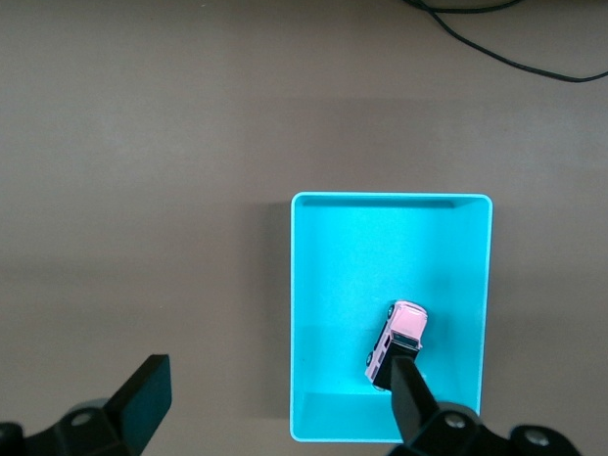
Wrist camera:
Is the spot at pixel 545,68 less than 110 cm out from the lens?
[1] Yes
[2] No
1
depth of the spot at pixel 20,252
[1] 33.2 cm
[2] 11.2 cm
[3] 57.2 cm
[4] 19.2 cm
3
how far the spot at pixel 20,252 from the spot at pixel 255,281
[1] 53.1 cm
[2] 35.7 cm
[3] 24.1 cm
2
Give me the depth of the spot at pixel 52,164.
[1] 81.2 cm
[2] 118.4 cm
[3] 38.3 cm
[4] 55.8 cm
4
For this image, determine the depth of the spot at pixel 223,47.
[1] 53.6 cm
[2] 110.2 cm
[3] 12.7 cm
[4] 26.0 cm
1
